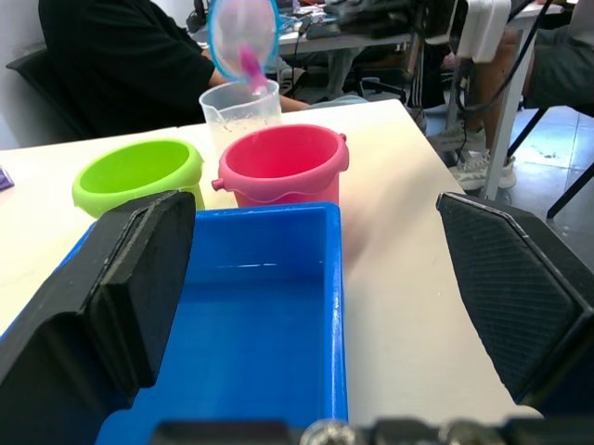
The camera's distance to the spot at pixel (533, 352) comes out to 6 cm.
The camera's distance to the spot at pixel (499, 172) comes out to 130 cm.
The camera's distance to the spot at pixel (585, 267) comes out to 6 cm.
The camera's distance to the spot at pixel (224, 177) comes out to 30 cm.
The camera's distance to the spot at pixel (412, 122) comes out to 49 cm.
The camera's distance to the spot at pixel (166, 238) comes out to 7 cm.
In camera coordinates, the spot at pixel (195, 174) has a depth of 31 cm.
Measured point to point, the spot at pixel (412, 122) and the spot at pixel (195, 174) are 32 cm apart.
